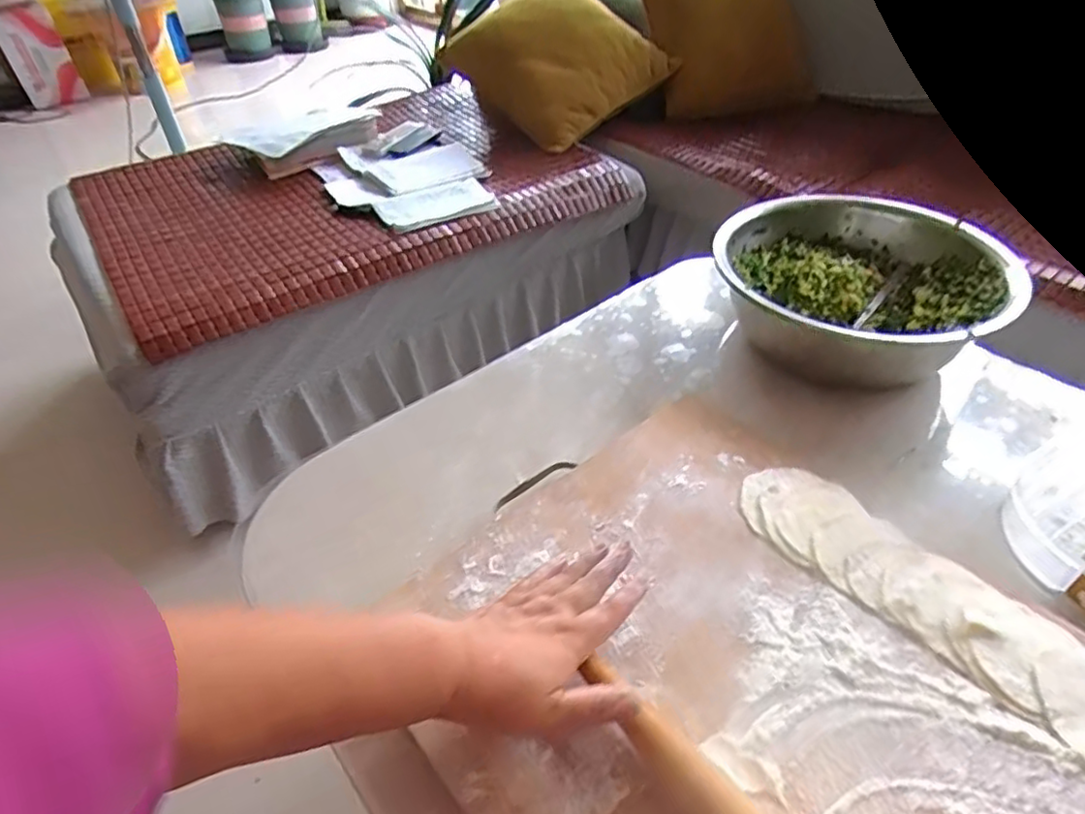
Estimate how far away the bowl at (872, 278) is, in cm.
67.0
